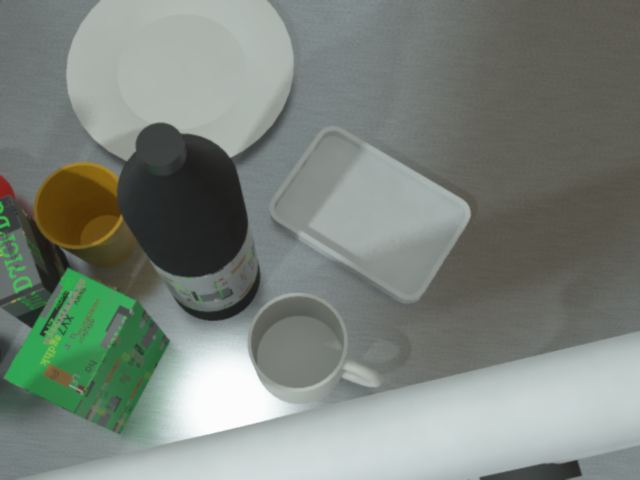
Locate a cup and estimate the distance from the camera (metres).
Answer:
(84, 214), 0.845 metres

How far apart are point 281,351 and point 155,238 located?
9.82 inches

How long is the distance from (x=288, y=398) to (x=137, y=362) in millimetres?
136

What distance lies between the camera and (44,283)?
2.244ft

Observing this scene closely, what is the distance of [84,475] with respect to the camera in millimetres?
478

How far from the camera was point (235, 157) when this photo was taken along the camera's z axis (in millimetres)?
886

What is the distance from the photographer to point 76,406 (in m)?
0.65

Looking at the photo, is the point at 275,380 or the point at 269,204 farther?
the point at 269,204

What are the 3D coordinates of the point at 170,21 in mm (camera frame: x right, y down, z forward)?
(-159, -232, 930)

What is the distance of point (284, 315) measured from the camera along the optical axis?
819 millimetres

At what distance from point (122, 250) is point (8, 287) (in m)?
0.15

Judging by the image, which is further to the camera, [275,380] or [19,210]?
[275,380]

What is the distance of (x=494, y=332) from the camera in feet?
2.73

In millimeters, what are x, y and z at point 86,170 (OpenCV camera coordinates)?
(-208, -62, 782)

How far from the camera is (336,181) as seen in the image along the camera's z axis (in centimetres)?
87.5

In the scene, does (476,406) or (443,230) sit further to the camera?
(443,230)

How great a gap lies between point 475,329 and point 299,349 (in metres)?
0.17

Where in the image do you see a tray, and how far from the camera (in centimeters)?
[370, 214], 86.4 centimeters

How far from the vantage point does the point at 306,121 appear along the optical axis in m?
0.90
